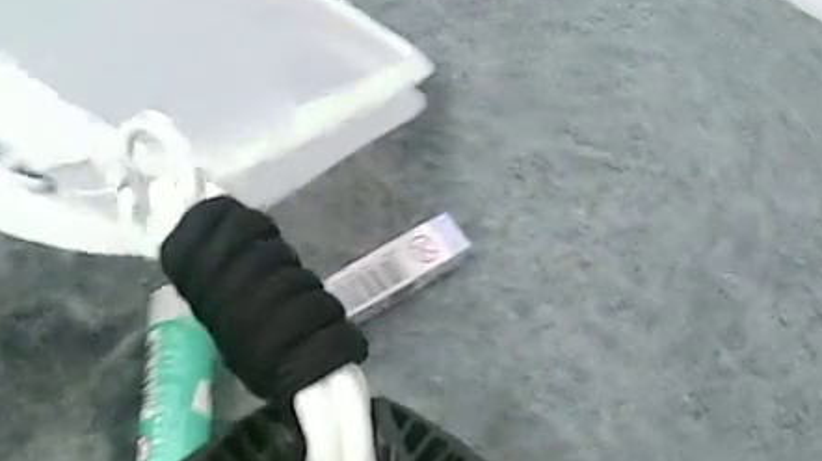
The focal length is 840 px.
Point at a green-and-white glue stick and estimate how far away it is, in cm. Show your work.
Location: (181, 350)
Edge pixels: (143, 389), (210, 395)
Span in pixels = √((210 − 143)² + (395 − 389)²) = 67 px
Real span ≈ 2.0 cm
Depth = focal length × real span / span in pixels = 840 × 2.0 / 67 = 25.1 cm
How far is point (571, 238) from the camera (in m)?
0.30
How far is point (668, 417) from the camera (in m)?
0.28
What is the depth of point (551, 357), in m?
0.28
